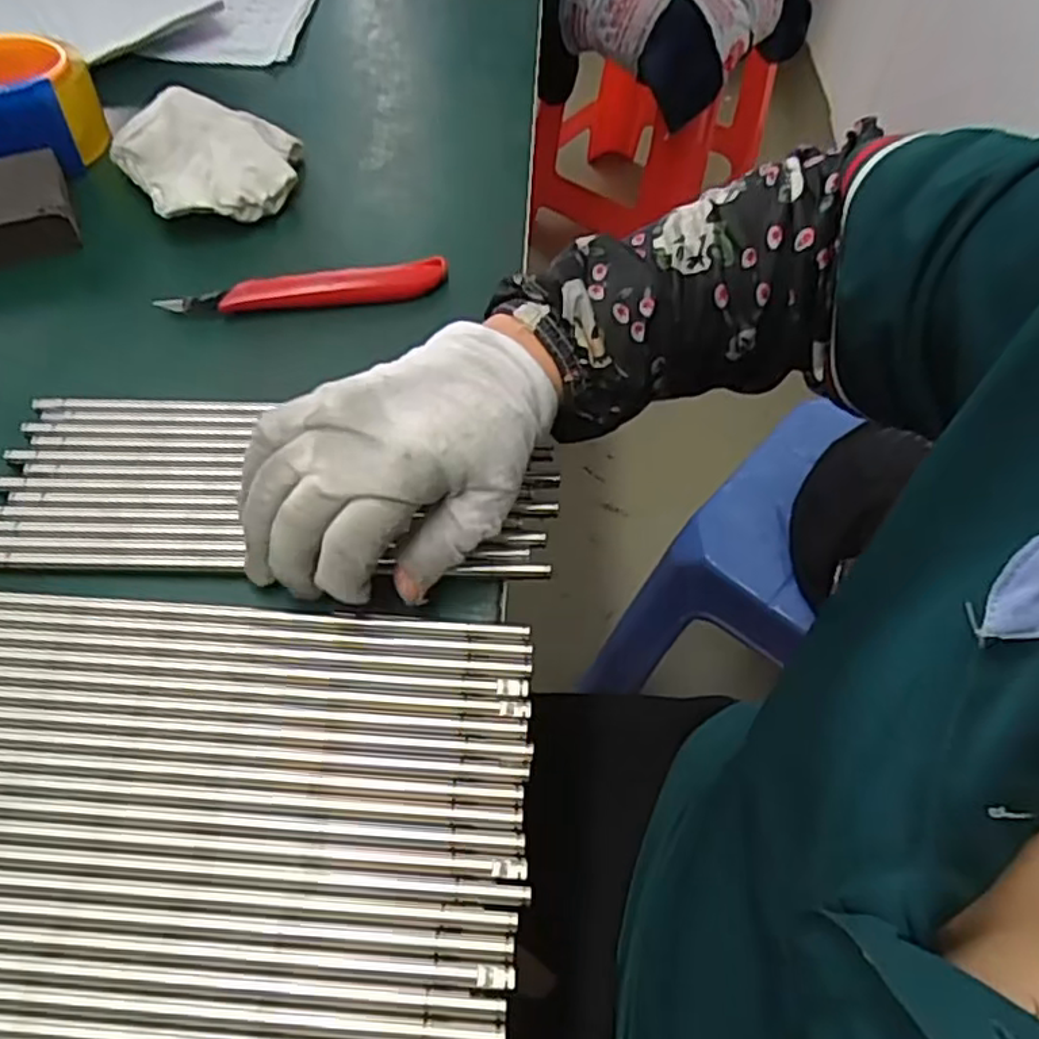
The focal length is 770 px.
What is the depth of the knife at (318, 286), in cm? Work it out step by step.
Edge pixels: (160, 310), (448, 273)
True size parallel to the image plane ≈ 15.9 cm
Size in pixels = √((448 − 160)² + (310 − 273)²) = 290 px
Distance from the camera = focal length × true size / size in pixels = 770 × 15.9 / 290 = 42.2 cm
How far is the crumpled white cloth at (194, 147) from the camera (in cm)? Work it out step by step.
Edge pixels: (109, 154), (302, 154)
True size parallel to the image plane ≈ 11.8 cm
Size in pixels = 302 − 109 = 193 px
Distance from the camera = focal length × true size / size in pixels = 770 × 11.8 / 193 = 47.1 cm
